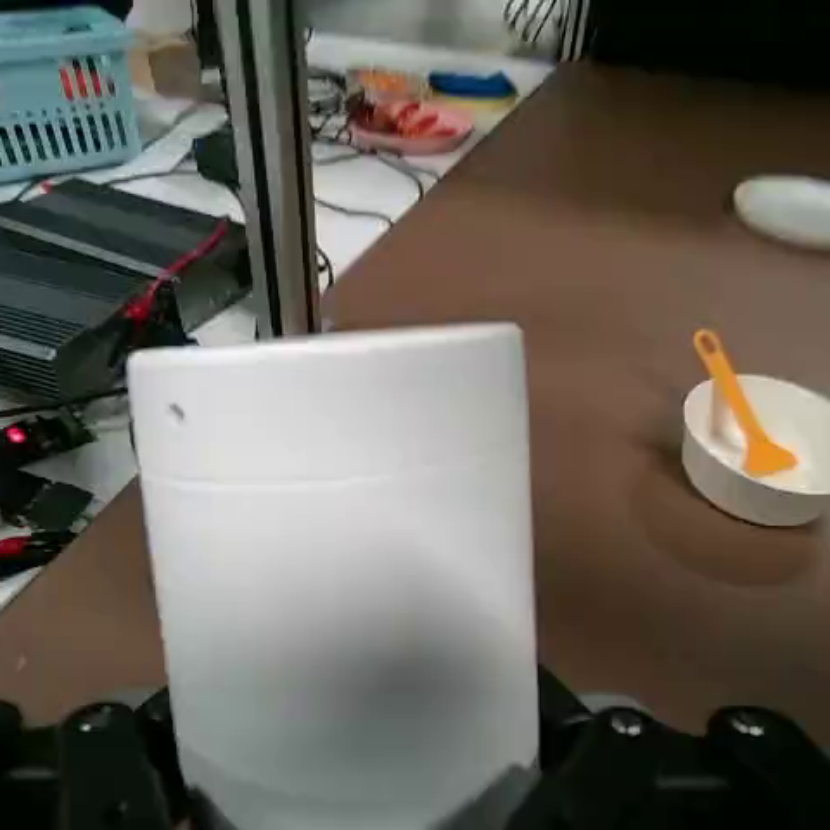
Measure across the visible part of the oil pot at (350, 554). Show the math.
True size: about 5.4 cm
Edge pixels: (156, 596), (532, 571)
Apparent size = sqrt((532 - 156)^2 + (596 - 571)^2) = 377 px
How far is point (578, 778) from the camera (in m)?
0.09
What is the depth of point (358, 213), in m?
0.80
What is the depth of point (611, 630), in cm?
37.6
